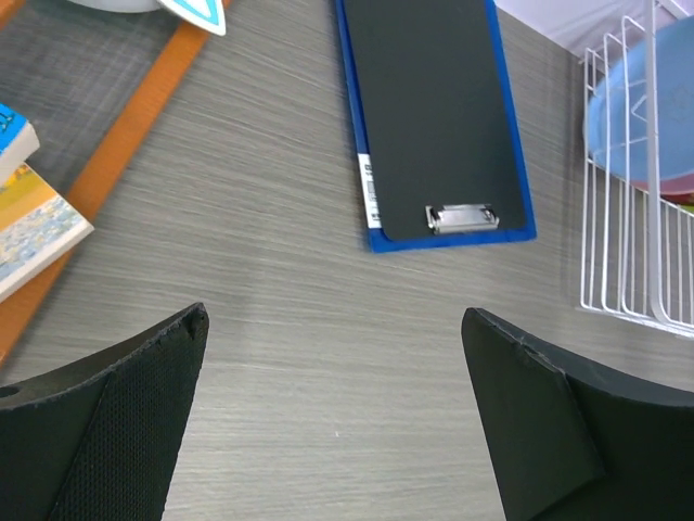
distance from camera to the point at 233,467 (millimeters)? 321 mm
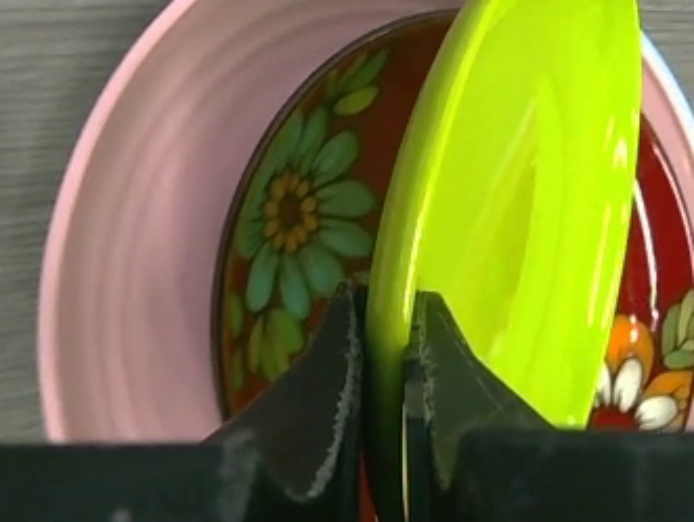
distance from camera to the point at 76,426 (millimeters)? 168 mm
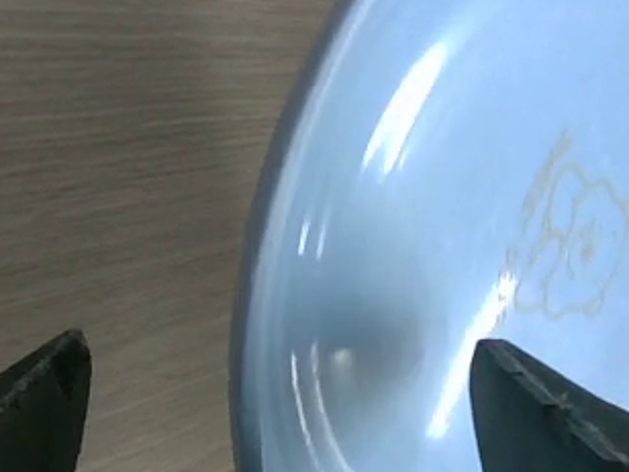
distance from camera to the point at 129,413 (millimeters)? 290 mm
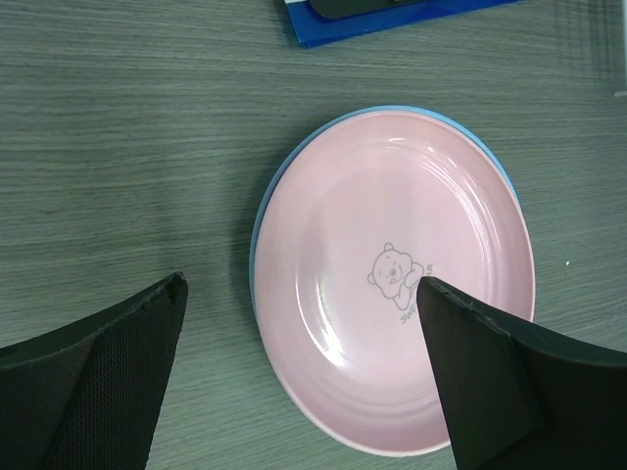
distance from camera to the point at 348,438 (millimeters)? 196 mm
